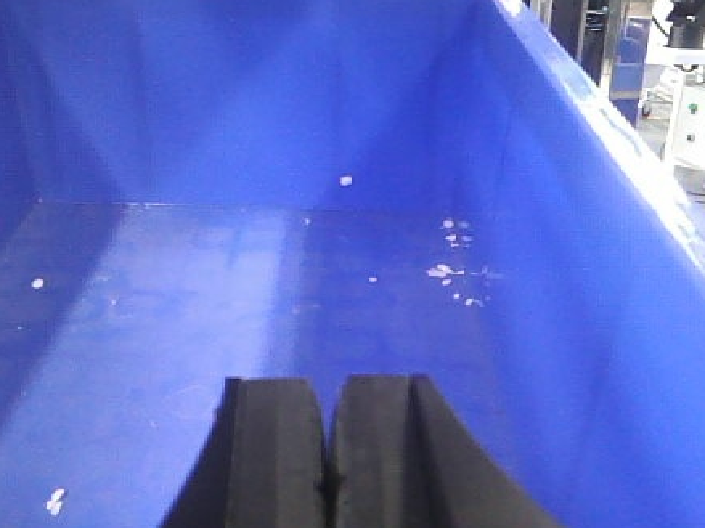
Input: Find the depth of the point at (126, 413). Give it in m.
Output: About 0.398 m from the camera.
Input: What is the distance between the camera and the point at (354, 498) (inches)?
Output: I'd estimate 3.4 in.
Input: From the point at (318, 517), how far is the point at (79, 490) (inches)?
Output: Around 12.0 in, point to point.
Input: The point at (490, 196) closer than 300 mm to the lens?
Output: No.
